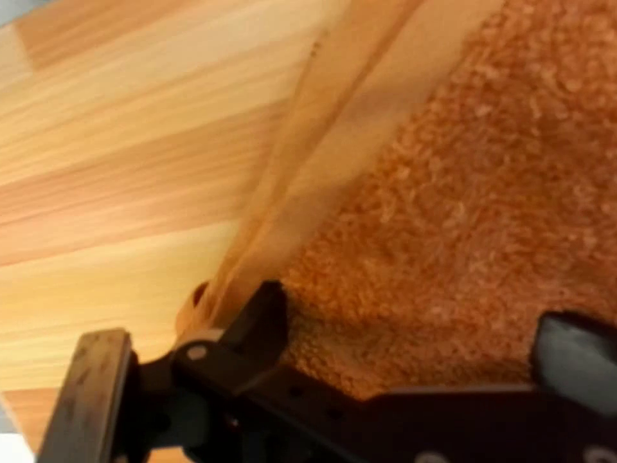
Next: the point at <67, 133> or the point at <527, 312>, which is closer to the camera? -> point at <527, 312>
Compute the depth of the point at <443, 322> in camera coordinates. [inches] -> 5.1
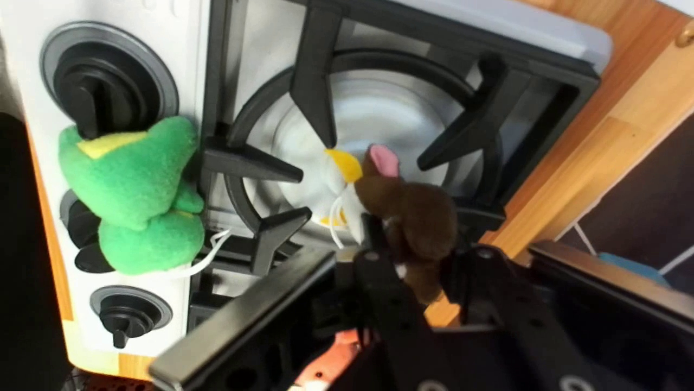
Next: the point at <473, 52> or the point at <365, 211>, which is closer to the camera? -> point at <473, 52>
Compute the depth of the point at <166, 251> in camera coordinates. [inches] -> 6.3
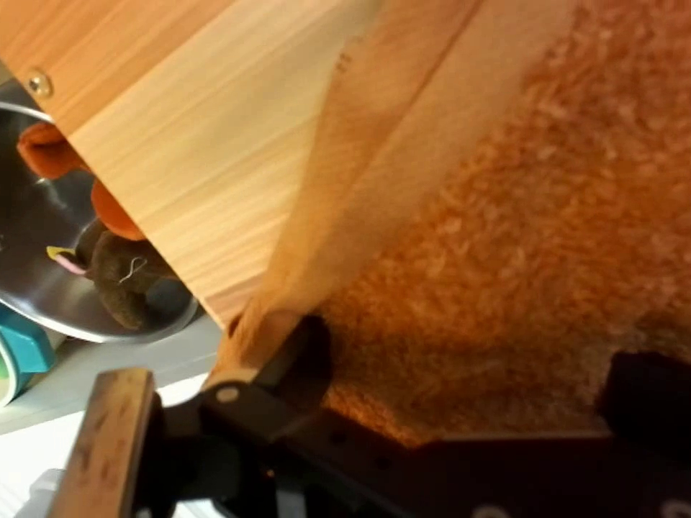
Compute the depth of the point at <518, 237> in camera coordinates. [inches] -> 4.5
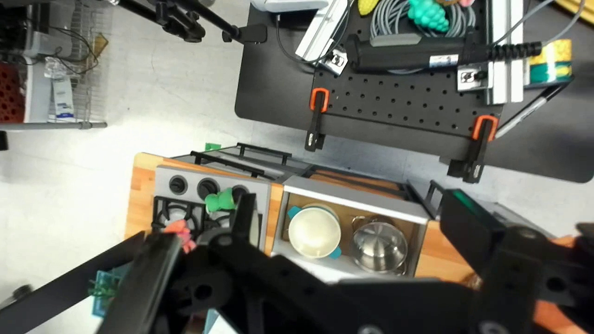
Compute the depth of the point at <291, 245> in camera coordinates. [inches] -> 34.1
